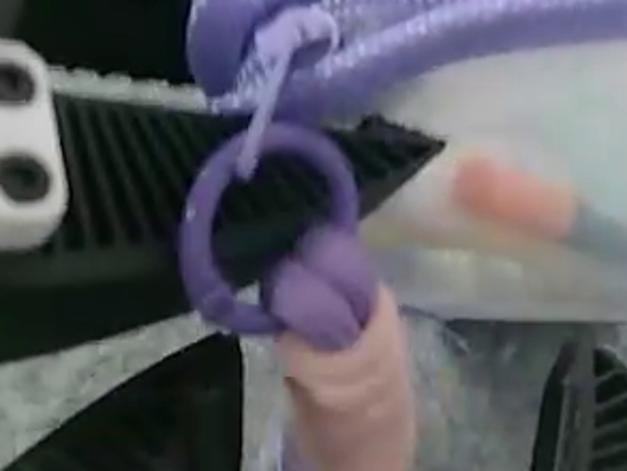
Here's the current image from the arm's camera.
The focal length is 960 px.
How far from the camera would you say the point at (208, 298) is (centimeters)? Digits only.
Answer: 11.4
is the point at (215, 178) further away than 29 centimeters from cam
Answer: nope
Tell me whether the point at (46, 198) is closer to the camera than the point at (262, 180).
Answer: yep
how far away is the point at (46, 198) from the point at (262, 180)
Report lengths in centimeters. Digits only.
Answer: 3.4
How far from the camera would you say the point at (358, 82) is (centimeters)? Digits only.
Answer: 12.3
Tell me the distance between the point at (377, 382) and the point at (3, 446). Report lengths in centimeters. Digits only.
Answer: 18.4
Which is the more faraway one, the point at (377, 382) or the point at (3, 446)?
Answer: point at (3, 446)
